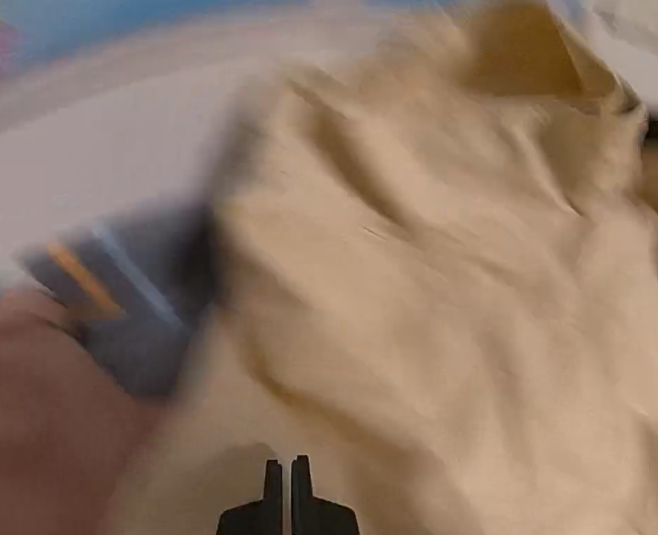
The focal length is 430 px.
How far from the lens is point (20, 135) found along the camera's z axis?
0.502 feet

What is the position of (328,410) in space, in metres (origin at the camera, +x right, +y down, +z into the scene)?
(0.000, 0.052, 0.149)

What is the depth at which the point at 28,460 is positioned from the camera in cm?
13.8

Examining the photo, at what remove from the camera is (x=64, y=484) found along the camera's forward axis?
0.439ft

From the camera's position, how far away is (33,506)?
124 millimetres

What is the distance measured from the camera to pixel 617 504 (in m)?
0.132

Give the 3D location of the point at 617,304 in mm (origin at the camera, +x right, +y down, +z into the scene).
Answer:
(144, 9, 178)

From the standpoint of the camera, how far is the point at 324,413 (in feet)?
0.490

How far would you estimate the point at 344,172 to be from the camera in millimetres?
201

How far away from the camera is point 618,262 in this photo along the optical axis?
18.8 cm

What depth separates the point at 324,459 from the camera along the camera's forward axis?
139 mm

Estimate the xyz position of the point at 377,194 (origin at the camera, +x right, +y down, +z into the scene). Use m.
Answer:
(0.023, -0.035, 0.199)
